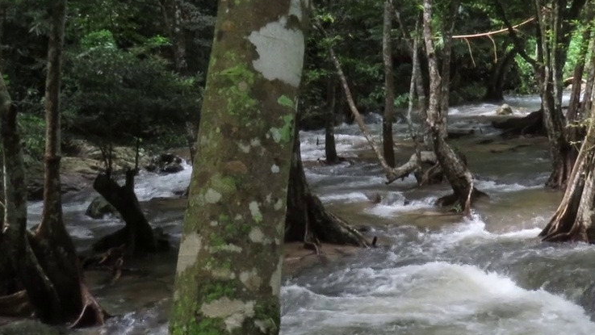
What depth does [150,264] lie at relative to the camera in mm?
10985

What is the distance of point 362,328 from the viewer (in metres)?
7.99

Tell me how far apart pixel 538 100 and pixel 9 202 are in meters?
29.9

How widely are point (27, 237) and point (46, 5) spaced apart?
32.2 ft

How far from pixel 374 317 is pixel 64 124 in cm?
589

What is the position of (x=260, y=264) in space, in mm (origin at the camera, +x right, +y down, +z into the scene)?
(-112, 295, 2194)

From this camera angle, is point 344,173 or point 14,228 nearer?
point 14,228

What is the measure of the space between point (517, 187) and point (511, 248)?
5020 mm

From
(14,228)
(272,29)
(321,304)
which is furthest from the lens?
(321,304)

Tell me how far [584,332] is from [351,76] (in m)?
15.4

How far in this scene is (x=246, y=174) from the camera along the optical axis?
217 centimetres

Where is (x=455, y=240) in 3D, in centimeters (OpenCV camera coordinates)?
(257, 119, 1152)

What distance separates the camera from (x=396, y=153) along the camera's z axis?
21157 millimetres

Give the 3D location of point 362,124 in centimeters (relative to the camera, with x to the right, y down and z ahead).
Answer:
(139, -91, 1516)

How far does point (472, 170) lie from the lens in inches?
700

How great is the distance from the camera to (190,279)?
2.16 m

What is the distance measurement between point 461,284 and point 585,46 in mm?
5871

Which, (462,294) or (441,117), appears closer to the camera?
(462,294)

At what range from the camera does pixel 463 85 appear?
33.8m

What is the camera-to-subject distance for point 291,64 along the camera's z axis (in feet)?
7.54

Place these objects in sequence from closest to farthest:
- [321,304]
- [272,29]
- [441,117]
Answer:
[272,29], [321,304], [441,117]

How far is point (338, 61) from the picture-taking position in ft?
51.9

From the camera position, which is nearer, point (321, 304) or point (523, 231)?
point (321, 304)
